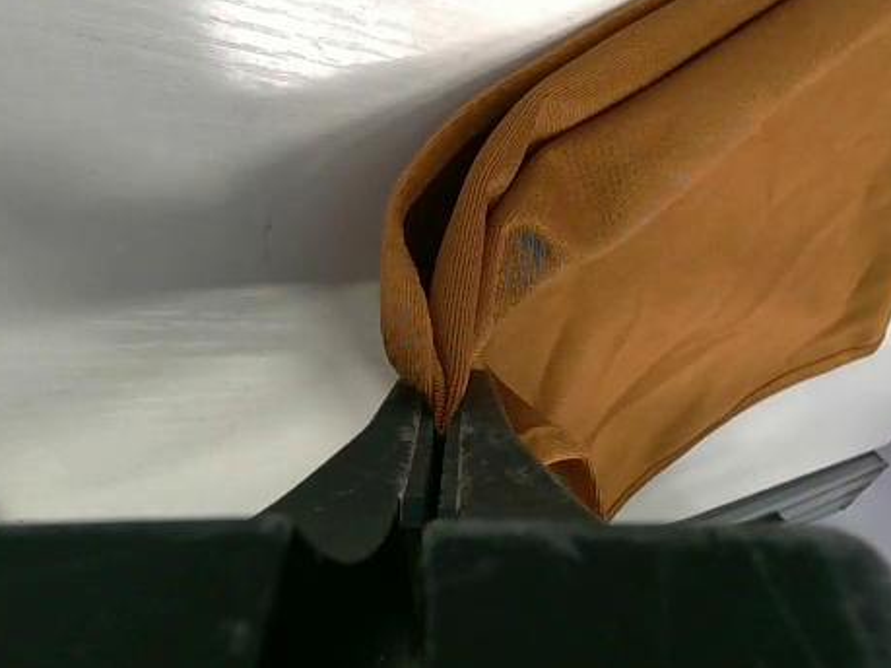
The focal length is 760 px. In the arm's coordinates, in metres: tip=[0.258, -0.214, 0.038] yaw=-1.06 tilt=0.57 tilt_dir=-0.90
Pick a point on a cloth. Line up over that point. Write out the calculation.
Cloth: at (748, 263)
Going straight down, the gripper lands at: (380, 290)
Gap right in the image ≈ 0.113 m
Gap up in the image ≈ -0.039 m, ignoring height (the point only appears above the landing spot because of the viewpoint)
Image right, in the arm's axes = (cos(yaw), sin(yaw)) = (cos(-1.06), sin(-1.06)) = (0.489, -0.872)
Image up, in the arm's axes = (-sin(yaw), cos(yaw)) = (0.872, 0.489)
Move = gap right × image right + gap up × image up = 0.113 × (0.489, -0.872) + (-0.039) × (0.872, 0.489) = (0.021, -0.118) m
Target = tip + move = (0.258, -0.214) + (0.021, -0.118) = (0.279, -0.332) m
Distance to move = √(0.021² + (-0.118)²) = 0.120 m
Already lined up (within 0.02 m)? 0.120 ≥ 0.02, so no
